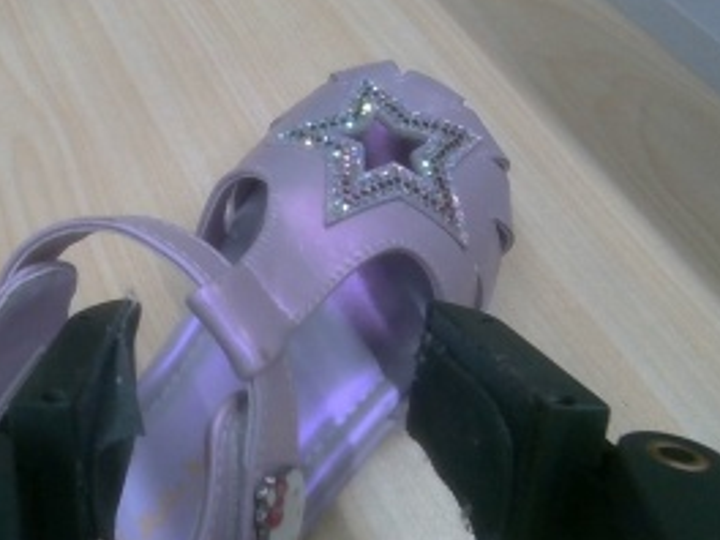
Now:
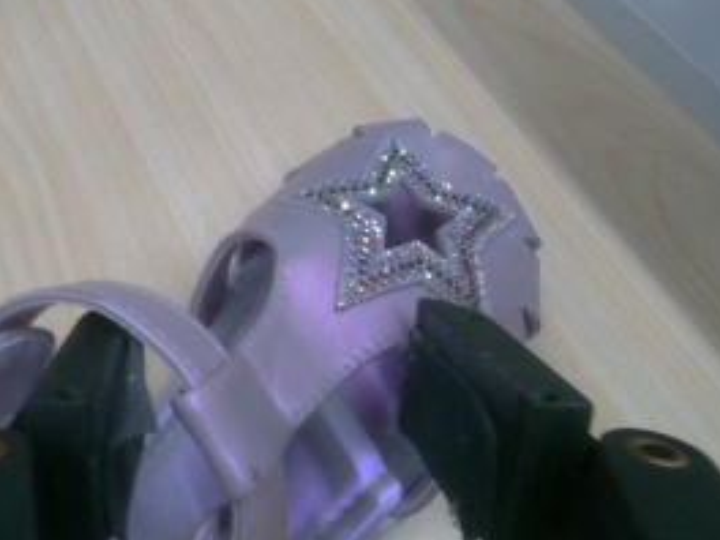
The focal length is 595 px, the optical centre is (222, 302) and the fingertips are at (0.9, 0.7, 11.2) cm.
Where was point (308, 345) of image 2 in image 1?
[303, 257]
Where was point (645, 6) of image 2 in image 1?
out of view
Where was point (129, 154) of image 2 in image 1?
[143, 118]
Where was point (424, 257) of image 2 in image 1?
[401, 176]
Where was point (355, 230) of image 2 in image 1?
[336, 158]
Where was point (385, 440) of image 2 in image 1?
[381, 351]
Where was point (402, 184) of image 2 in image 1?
[376, 116]
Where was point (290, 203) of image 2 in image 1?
[278, 143]
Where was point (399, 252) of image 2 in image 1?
[378, 173]
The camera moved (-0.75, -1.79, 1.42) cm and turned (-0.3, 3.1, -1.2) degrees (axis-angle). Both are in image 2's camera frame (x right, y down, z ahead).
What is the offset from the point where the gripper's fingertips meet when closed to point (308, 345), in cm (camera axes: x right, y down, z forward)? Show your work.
Same point in image 1: (303, 257)
Lens distortion: small
With the camera's turn undone = (303, 257) rotated by (0.3, -3.1, 1.2) degrees = (271, 256)
Disparity in y = 256 - 345 = -89 px
Pixels from centre = 256 - 302 = -46 px
Depth = (focal length × move down - pixels from centre × move ahead) / disparity = (595 × (-1.79) - (-46) × 1.42) / (-89) = (-1065.05 - (-65.32)) / (-89) = -999.73 / (-89) = 11.2 cm
Right of the camera = (x - centre x) × depth / focal length = (308 - 222) × 11.2 / 595 = 1.6 cm
Down from the camera = (y - centre y) × depth / focal length = (345 - 302) × 11.2 / 595 = 0.8 cm
Offset = (right, down, depth) - fingertips = (1.6, 0.8, 11.2) - (0.9, 0.7, 11.2) = (0.7, 0.1, 0.0) cm
Between the fingers? yes
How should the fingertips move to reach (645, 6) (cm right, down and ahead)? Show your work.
Same point in image 1: out of view, so can't triangulate
Estimated depth ≈ 20.5 cm
Right of the camera ≈ 14.7 cm
Down from the camera ≈ -10.3 cm
Offset = (right, down, depth) - fingertips = (14.7, -10.3, 20.5) - (0.9, 0.7, 11.2) = (13.8, -11.0, 9.3) cm
Between the fingers? no
